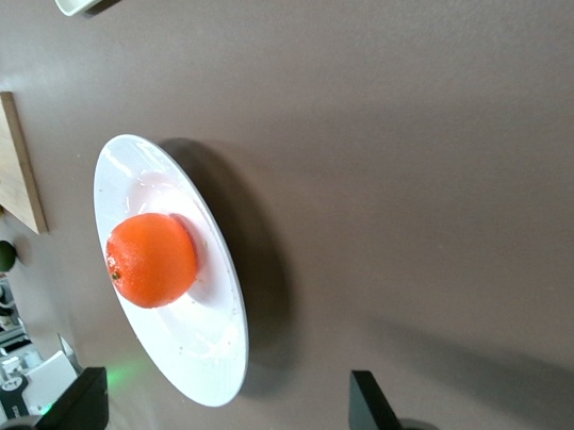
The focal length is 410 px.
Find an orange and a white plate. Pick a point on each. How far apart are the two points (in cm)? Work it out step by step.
Orange: at (151, 262), depth: about 29.9 cm
White plate: at (194, 336), depth: about 36.2 cm
Difference across the image: about 7.4 cm
Depth difference = 36.2 - 29.9 = 6.3 cm
Straight-line distance = sqrt(difference across the image^2 + depth difference^2) = sqrt(7.4^2 + 6.3^2) = 9.7 cm
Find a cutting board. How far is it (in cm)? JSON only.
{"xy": [16, 187], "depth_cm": 73.9}
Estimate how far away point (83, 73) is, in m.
0.408
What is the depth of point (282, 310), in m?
0.277
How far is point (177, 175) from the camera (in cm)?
27.0
